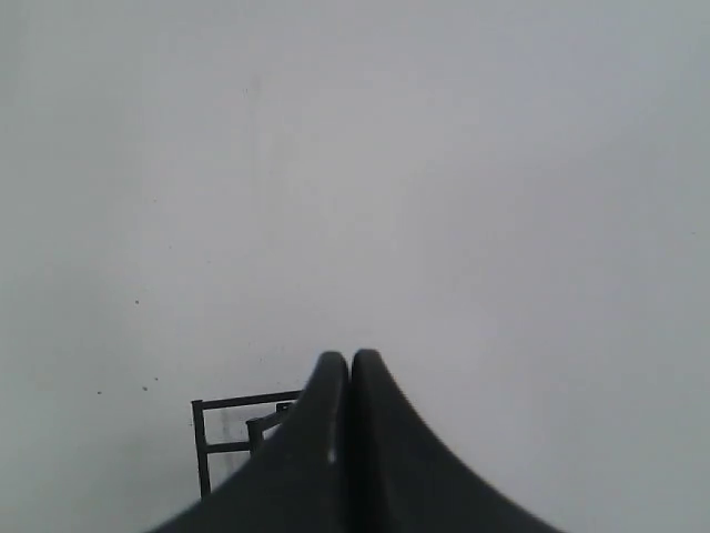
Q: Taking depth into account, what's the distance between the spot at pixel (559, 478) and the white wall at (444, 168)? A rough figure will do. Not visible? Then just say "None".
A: Just about 41 cm.
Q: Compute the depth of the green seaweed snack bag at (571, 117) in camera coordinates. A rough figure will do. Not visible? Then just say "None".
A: None
